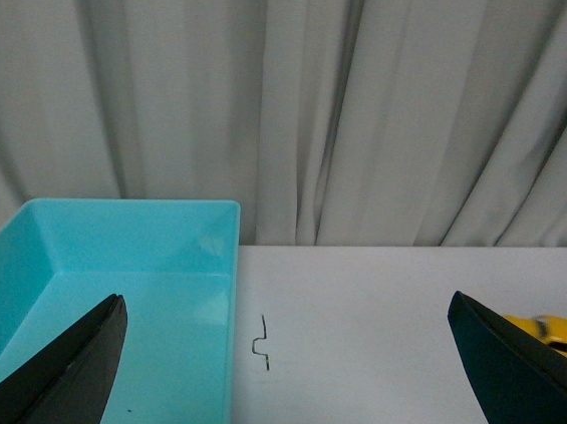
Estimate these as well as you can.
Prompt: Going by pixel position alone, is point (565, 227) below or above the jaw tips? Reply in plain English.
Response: In the picture, point (565, 227) is above the jaw tips.

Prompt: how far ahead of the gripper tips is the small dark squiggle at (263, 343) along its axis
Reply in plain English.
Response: The small dark squiggle at (263, 343) lies ahead of the gripper tips, along the gripper axis, by 0.215m.

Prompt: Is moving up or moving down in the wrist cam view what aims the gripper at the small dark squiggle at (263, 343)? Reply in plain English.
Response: In this camera frame, the fingers aim at the small dark squiggle at (263, 343) once they move down.

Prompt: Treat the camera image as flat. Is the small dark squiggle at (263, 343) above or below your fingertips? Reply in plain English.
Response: The small dark squiggle at (263, 343) appears below the fingertips in the camera image.

